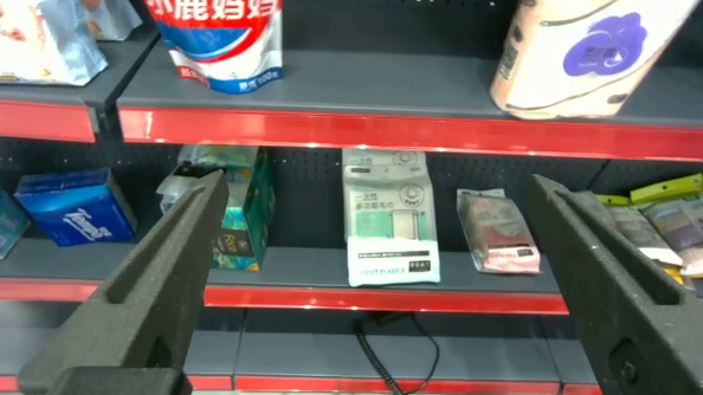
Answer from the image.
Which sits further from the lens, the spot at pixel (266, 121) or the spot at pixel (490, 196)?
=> the spot at pixel (490, 196)
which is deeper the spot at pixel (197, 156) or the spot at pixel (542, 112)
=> the spot at pixel (197, 156)
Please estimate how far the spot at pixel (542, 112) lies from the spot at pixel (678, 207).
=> 62.8cm
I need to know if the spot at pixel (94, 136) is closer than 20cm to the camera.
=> no
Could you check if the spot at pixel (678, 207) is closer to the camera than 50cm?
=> no
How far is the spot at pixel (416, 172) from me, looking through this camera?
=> 75.2cm
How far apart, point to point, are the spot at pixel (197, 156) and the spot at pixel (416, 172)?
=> 39.9cm
